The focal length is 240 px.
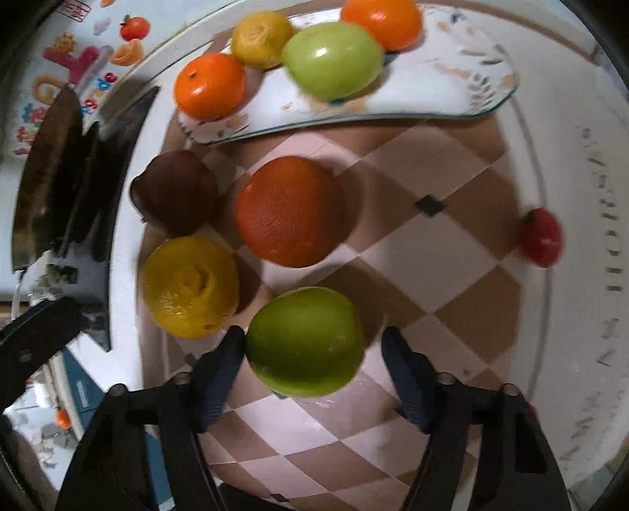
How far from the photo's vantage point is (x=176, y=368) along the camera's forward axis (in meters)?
0.180

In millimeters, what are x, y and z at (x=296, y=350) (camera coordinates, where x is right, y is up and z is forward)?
(-6, -33, 93)

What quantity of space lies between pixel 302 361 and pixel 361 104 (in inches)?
6.04

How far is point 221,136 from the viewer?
0.155m

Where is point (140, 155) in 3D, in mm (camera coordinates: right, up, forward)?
(-220, 143, 233)

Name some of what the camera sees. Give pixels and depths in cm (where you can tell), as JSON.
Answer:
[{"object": "glass plate", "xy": [464, 94]}, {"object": "green apple", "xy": [304, 340], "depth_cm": 9.3}, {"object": "yellow citrus", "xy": [190, 287], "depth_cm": 11.3}, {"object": "brown fruit", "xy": [174, 193], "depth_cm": 12.8}]

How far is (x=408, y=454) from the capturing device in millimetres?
115

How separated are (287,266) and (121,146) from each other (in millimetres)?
362

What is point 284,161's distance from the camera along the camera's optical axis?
0.336 ft

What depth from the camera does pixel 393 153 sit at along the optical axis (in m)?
0.133

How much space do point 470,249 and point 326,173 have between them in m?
0.090

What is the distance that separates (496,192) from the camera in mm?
111

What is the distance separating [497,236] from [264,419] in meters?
0.195

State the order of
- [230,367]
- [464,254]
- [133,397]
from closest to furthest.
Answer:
[133,397], [230,367], [464,254]

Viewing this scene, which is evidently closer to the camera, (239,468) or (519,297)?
(519,297)

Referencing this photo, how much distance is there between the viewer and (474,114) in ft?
0.295

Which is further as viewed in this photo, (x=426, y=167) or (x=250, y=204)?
(x=426, y=167)

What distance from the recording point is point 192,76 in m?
0.128
